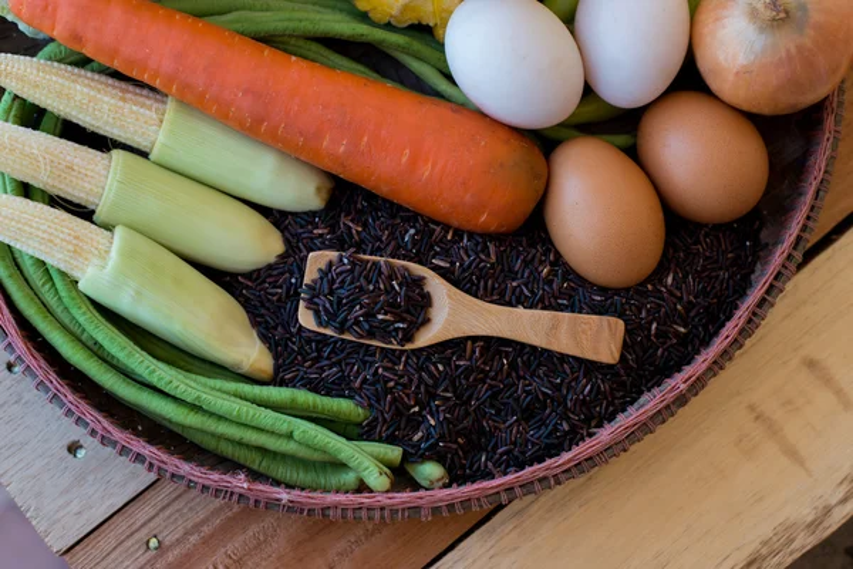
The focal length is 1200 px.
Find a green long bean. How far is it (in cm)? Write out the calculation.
Location: (219, 399)
Edges: (54, 279), (390, 484)
Apparent span = √((390 − 54)² + (484 − 279)²) = 394 px
Real span ≈ 14.4 cm
Depth = focal length × real span ÷ apparent span = 1200 × 14.4 ÷ 394 = 43.9 cm
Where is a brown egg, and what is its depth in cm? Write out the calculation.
Location: (603, 214)
Edges: (570, 141), (636, 283)
Apparent span = √((636 − 570)² + (283 − 141)²) = 157 px
Real span ≈ 5.8 cm
Depth = focal length × real span ÷ apparent span = 1200 × 5.8 ÷ 157 = 44.3 cm
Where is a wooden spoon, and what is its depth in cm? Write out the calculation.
Location: (489, 319)
Edges: (304, 282), (620, 342)
Apparent span = √((620 − 304)² + (342 − 282)²) = 322 px
Real span ≈ 12.1 cm
Depth = focal length × real span ÷ apparent span = 1200 × 12.1 ÷ 322 = 45.1 cm
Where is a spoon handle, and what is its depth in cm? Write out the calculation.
Location: (552, 330)
Edges: (468, 316), (621, 342)
Apparent span = √((621 − 468)² + (342 − 316)²) = 155 px
Real span ≈ 5.8 cm
Depth = focal length × real span ÷ apparent span = 1200 × 5.8 ÷ 155 = 44.9 cm
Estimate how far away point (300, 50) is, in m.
0.478
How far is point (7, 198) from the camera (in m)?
0.438
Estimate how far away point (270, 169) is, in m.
0.470
